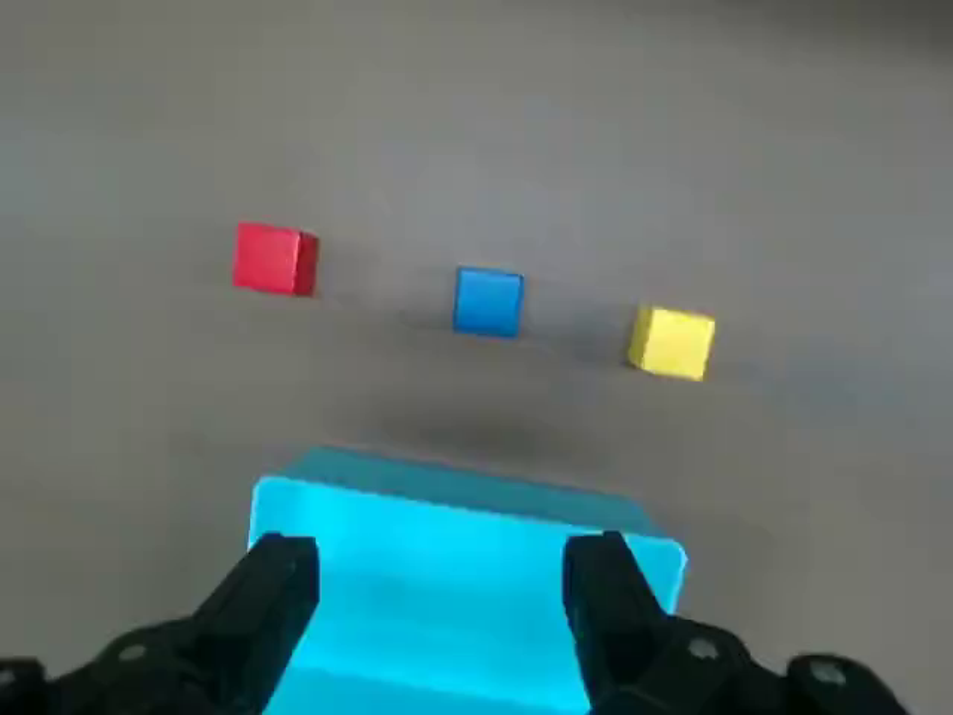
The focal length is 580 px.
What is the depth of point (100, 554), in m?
0.523
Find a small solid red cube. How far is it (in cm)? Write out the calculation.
Location: (276, 259)
Edges: (234, 254), (315, 264)
Apparent size = sqrt((315 - 234)^2 + (264 - 254)^2) = 82 px
Real size ≈ 6.1 cm
Depth = focal length * real size / apparent size = 580 * 6.1 / 82 = 43.1 cm
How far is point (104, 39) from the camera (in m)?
0.461
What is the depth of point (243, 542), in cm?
52.0
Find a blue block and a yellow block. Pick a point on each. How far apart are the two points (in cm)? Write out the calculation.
Blue block: at (487, 306), depth ≈ 44.3 cm
Yellow block: at (670, 346), depth ≈ 44.6 cm
Gap in the image plane ≈ 14.5 cm
Depth gap = 44.6 - 44.3 = 0.3 cm
Total distance = sqrt(gap in the image plane^2 + depth gap^2) = sqrt(14.5^2 + 0.3^2) = 14.5 cm
